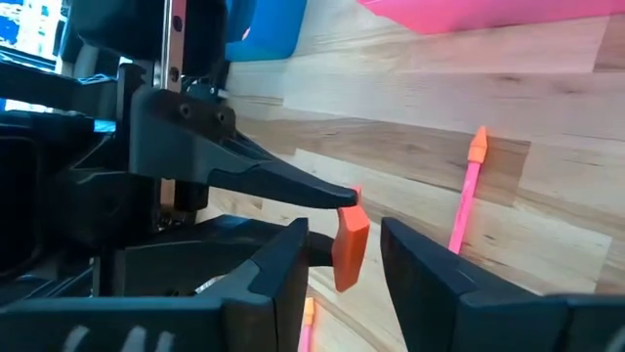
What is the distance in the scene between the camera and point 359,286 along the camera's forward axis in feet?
0.923

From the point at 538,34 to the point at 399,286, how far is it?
209 millimetres

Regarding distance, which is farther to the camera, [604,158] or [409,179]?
[409,179]

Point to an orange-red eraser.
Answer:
(351, 245)

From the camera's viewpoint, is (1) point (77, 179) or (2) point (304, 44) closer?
(1) point (77, 179)

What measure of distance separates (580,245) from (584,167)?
0.146 ft

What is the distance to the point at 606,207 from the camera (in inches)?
6.74

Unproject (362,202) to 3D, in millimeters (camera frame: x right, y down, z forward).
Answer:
(40, 23, 292)

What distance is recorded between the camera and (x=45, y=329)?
0.035m

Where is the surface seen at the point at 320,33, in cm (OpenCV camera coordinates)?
(0.2, -16.7, 36.7)

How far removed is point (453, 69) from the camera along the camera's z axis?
0.803ft

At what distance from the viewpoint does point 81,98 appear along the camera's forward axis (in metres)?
0.123

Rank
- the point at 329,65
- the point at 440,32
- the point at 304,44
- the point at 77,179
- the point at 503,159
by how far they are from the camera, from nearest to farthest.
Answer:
1. the point at 77,179
2. the point at 503,159
3. the point at 440,32
4. the point at 329,65
5. the point at 304,44

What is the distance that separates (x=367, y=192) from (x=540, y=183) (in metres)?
0.132

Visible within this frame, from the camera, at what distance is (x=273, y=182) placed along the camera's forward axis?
0.125 m

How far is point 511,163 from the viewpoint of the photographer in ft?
0.680

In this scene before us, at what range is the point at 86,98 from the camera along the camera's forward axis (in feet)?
0.404

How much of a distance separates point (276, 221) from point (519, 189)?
10.12 inches
